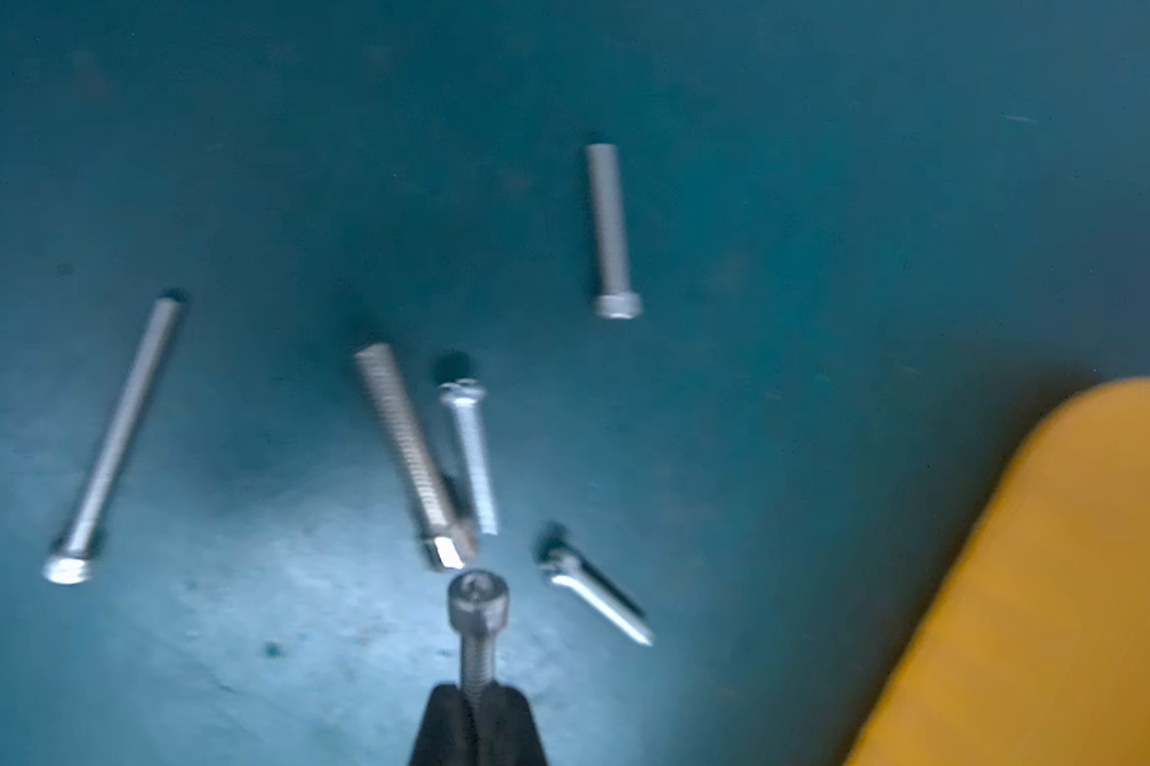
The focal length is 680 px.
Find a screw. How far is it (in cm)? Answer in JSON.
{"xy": [71, 555], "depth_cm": 13.0}
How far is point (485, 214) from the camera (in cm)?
14.2
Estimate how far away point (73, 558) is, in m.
0.13
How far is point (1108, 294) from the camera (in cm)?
18.1
